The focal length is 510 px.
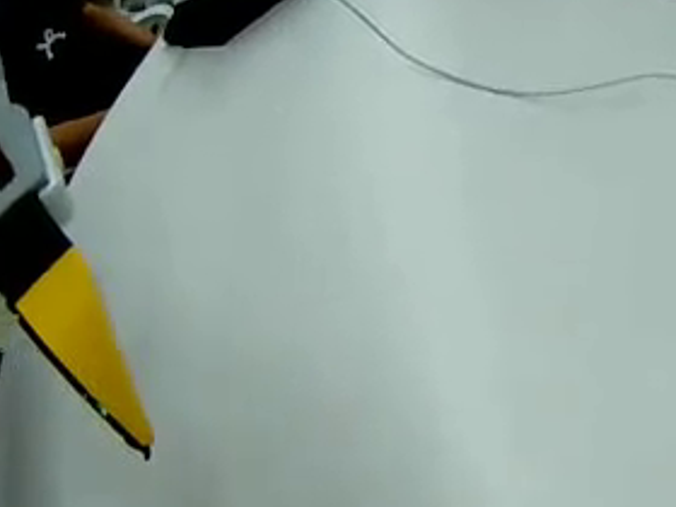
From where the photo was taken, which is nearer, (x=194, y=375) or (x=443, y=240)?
(x=194, y=375)

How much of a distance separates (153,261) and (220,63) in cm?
21.3

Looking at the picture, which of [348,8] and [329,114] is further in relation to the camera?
[348,8]

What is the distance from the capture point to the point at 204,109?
1.137 ft

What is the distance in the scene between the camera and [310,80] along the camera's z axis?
355 millimetres

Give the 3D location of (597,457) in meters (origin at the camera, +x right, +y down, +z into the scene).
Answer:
(0.095, 0.074, 0.159)

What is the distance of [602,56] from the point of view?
37.2 cm

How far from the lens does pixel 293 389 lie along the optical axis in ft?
0.639

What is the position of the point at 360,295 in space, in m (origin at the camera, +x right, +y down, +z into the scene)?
(0.010, 0.018, 0.221)

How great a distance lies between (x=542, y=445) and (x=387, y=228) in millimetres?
126

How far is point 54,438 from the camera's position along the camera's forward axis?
7.61 inches

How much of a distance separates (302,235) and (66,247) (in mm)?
150

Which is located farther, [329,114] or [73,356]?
[329,114]

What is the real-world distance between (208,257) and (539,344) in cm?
16.0

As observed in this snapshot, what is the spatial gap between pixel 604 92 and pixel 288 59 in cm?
23.9

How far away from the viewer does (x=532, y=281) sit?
217 mm

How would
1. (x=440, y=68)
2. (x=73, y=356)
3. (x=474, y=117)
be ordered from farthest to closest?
1. (x=440, y=68)
2. (x=474, y=117)
3. (x=73, y=356)

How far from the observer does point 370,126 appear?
307 mm

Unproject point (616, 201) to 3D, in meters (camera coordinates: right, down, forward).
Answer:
(0.149, -0.034, 0.249)

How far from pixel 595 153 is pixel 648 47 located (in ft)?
0.739

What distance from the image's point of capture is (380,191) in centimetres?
26.5

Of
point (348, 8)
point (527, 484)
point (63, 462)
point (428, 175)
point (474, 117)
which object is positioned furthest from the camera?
point (348, 8)

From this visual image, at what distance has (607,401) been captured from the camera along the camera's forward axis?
0.569ft
